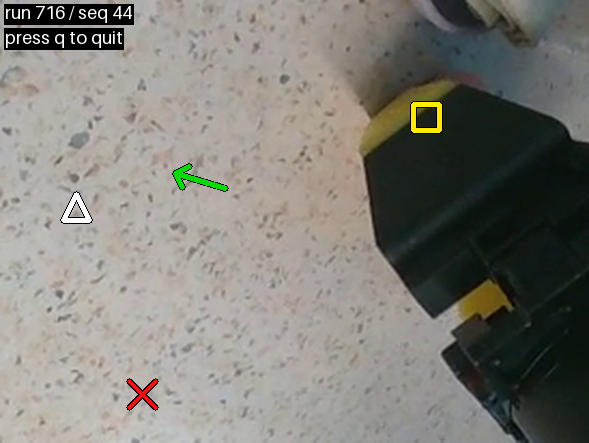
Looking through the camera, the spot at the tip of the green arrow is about 23.4 cm away.
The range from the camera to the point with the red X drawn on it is 26.6 cm.
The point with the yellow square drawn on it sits 24.0 cm from the camera.
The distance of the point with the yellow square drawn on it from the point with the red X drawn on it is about 12.2 cm.
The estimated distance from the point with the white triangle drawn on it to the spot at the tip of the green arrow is 2.9 cm.
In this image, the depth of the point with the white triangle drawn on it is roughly 21.9 cm.
